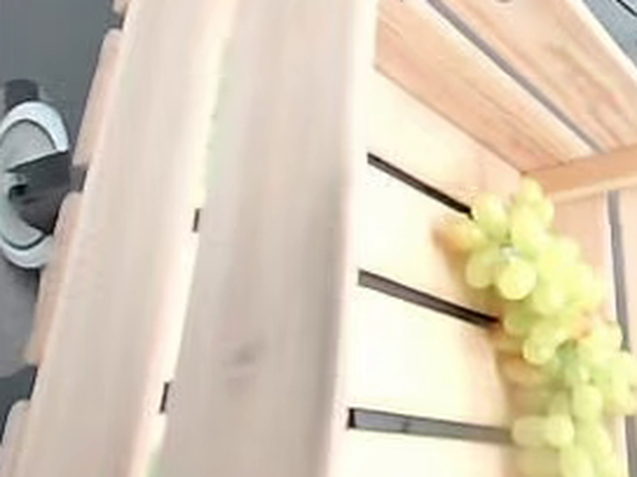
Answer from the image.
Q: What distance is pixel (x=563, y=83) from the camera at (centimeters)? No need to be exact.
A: 39 centimeters
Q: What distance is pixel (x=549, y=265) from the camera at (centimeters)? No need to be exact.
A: 40 centimeters
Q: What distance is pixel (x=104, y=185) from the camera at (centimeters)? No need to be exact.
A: 27 centimeters
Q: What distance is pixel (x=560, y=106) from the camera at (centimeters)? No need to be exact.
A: 41 centimeters
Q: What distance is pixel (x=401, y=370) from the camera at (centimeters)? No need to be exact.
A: 37 centimeters
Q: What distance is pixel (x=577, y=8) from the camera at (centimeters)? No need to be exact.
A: 34 centimeters
